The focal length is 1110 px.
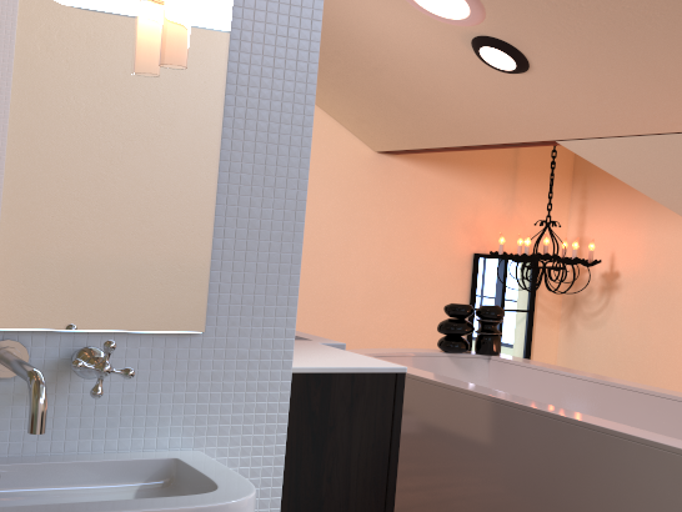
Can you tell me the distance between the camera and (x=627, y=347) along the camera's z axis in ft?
19.7

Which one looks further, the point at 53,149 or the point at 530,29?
the point at 530,29

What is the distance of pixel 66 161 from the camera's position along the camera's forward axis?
1.66 metres

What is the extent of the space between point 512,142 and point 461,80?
1.47ft

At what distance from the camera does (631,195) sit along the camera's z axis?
605cm

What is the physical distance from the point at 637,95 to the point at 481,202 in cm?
240

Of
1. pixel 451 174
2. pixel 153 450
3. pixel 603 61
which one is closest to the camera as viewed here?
pixel 153 450

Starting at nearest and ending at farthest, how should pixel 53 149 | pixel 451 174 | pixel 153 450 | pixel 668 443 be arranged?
pixel 53 149
pixel 153 450
pixel 668 443
pixel 451 174

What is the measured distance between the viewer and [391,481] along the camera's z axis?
227 cm

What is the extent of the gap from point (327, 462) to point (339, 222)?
12.0 feet

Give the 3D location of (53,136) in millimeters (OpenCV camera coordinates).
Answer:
(-425, -177, 1646)

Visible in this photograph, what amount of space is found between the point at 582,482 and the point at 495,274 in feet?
11.1

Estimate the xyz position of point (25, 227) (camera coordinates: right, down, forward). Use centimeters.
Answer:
(-46, -4, 163)

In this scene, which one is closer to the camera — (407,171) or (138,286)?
(138,286)

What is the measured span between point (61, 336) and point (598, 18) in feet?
7.83

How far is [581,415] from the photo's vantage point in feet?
10.0

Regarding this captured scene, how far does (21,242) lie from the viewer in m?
1.63

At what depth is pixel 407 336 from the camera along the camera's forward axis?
6043mm

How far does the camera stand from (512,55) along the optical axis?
13.2 feet

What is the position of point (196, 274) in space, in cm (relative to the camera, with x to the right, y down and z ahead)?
(-23, 3, 176)

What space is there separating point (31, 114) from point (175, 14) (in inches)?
10.1

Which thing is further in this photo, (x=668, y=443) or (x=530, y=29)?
(x=530, y=29)

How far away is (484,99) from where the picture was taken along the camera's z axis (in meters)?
4.55
